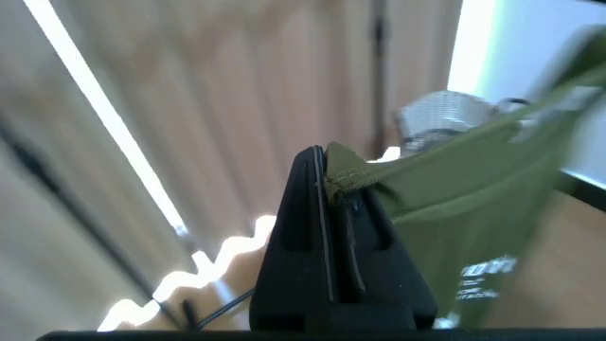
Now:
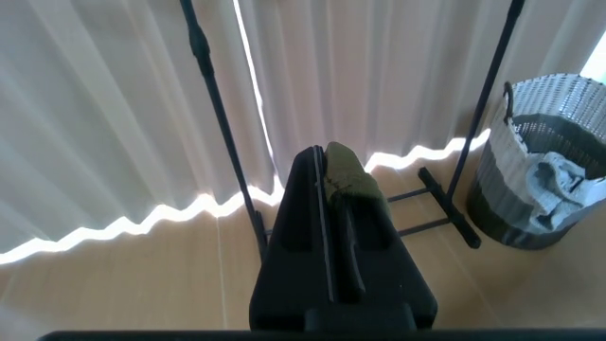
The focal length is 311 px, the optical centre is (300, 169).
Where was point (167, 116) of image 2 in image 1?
[39, 228]
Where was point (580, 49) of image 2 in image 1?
[447, 66]
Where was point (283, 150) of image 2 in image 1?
[195, 225]
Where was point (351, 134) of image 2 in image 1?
[267, 190]
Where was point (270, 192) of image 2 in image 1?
[195, 272]
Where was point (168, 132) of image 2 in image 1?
[46, 246]
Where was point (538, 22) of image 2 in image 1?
[406, 51]
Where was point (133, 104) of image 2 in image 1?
out of view
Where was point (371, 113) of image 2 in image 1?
[281, 164]
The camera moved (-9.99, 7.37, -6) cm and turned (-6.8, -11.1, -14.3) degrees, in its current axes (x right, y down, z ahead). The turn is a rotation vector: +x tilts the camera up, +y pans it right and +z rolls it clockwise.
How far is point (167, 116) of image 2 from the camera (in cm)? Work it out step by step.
Match in image 1: (39, 228)
Lens distortion: small
With the camera's turn undone = (39, 228) rotated by (6.8, 11.1, 14.3) degrees = (127, 135)
Shift in x = 127 - 167 = -40 px
Pixels from centre = 127 - 300 = -173 px
Depth = (focal length · move right - pixels from centre · move ahead) / shift = (311 · (-9.99) - (-173) · (-6)) / (-40) = (-3106.89 - 1038) / (-40) = -4144.89 / (-40) = 103.6 cm
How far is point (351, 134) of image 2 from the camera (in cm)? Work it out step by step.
Match in image 1: (267, 190)
Lens distortion: small
With the camera's turn undone = (267, 190) rotated by (6.8, 11.1, 14.3) degrees = (327, 152)
Shift in x = 327 - 351 = -24 px
Pixels from centre = 327 - 300 = 27 px
Depth = (focal length · move right - pixels from centre · move ahead) / shift = (311 · (-9.99) - 27 · (-6)) / (-24) = (-3106.89 - (-162)) / (-24) = -2944.89 / (-24) = 122.7 cm
